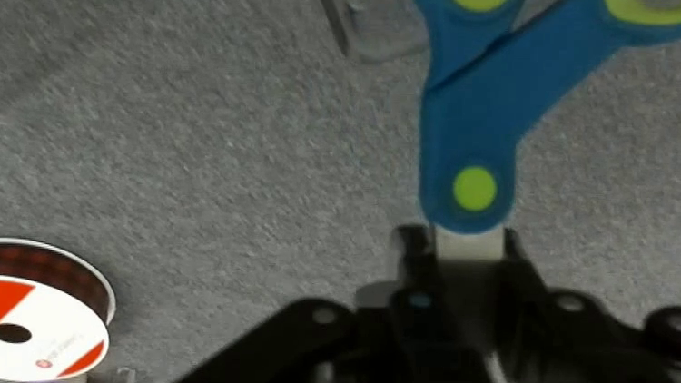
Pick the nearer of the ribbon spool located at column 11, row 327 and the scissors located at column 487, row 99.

The scissors is in front.

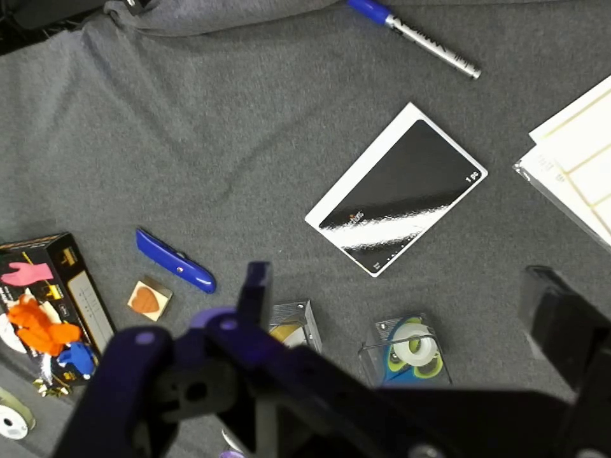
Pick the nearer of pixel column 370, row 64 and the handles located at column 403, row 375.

Pixel column 370, row 64 is in front.

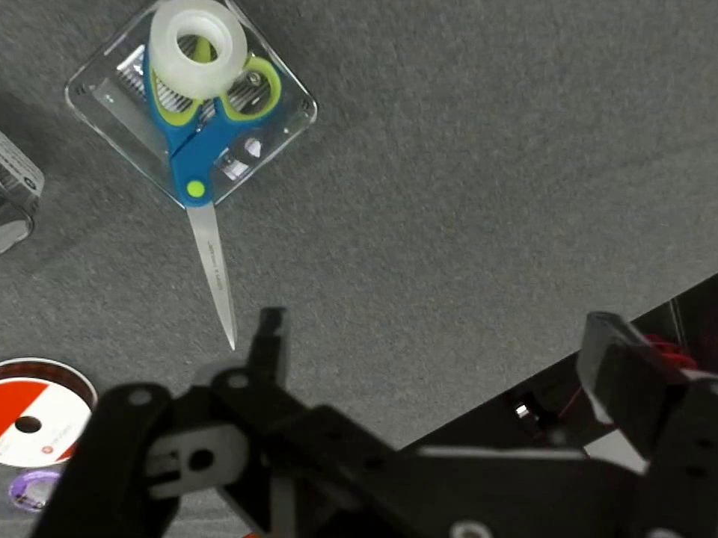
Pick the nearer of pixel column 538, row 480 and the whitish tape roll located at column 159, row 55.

Pixel column 538, row 480 is in front.

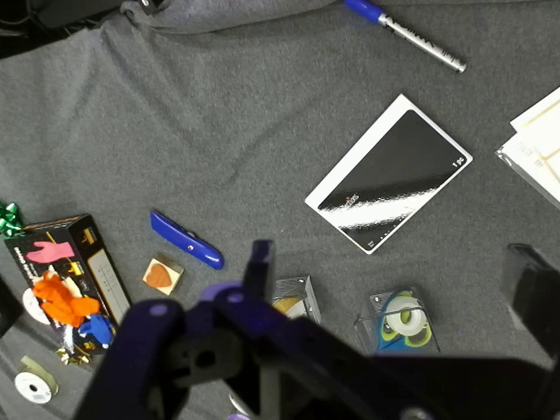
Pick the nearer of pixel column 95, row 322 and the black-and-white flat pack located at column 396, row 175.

The black-and-white flat pack located at column 396, row 175 is in front.

